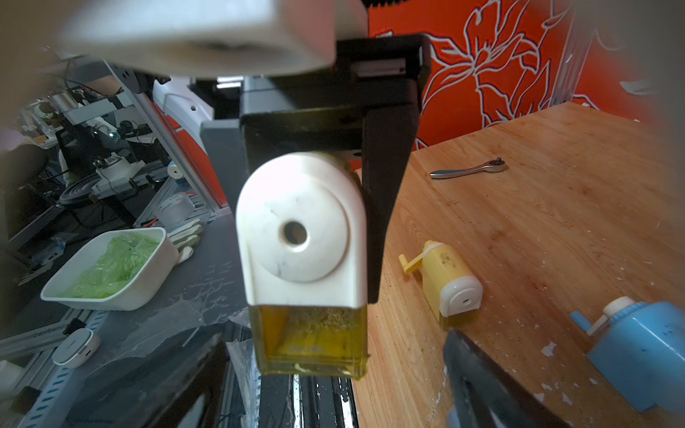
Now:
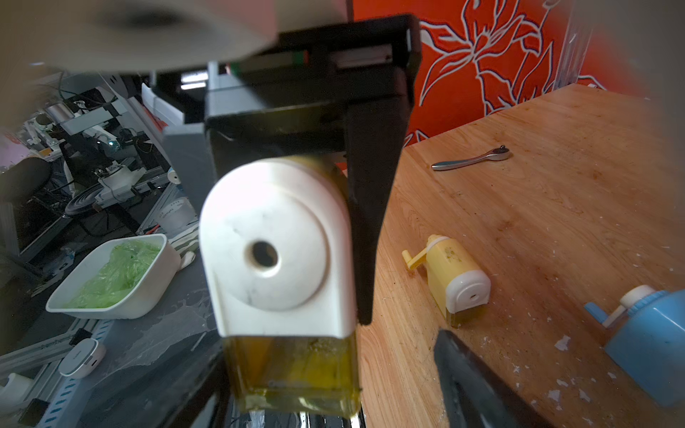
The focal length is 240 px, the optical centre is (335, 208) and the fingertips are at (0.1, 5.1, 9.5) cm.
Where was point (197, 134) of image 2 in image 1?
[233, 129]
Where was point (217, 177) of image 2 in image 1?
[250, 167]
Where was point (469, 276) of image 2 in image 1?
[463, 282]
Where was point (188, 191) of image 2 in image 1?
[219, 180]
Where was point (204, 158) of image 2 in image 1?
[238, 150]
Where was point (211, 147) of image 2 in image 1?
[244, 140]
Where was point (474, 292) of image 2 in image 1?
[467, 297]
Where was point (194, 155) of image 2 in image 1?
[229, 147]
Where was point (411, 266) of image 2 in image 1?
[407, 270]
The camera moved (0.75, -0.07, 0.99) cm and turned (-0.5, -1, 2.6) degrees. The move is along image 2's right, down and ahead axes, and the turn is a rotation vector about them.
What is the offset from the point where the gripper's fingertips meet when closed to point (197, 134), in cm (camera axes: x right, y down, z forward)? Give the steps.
Same point in image 1: (233, 129)
Lens distortion: small
Corrected for the turn = (233, 129) rotated by (0.5, 1, -2.6) degrees = (234, 132)
Shift in x = 234 − 197 = 37 px
Pixels from centre = 234 − 335 = -101 px
Depth = (focal length × move right − pixels from centre × move ahead) / shift = (240 × 0.75 − (-101) × 0.99) / 37 = (180 − (-99.99)) / 37 = 279.99 / 37 = 7.6 cm
Right of the camera = (x − centre x) × depth / focal length = (197 − 335) × 7.6 / 240 = -4.4 cm
Down from the camera = (y − centre y) × depth / focal length = (134 − 208) × 7.6 / 240 = -2.3 cm
Offset = (right, down, depth) − fingertips = (-4.4, -2.3, 7.6) − (0.1, 5.1, 9.5) = (-4.5, -7.4, -1.9) cm
Would the fingertips close on that exact spot? no
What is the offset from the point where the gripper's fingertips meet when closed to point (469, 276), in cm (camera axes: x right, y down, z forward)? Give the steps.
Same point in image 1: (463, 282)
Lens distortion: small
Corrected for the turn = (463, 282) rotated by (0.5, 1, -2.6) degrees = (471, 274)
Shift in x = 471 − 469 = 2 px, too small to triangulate
Depth ≈ 25.2 cm
Right of the camera ≈ 14.2 cm
Down from the camera ≈ 6.7 cm
Offset = (right, down, depth) − fingertips = (14.2, 6.7, 25.2) − (0.1, 5.1, 9.5) = (14.1, 1.6, 15.7) cm
Would the fingertips close on that exact spot? no
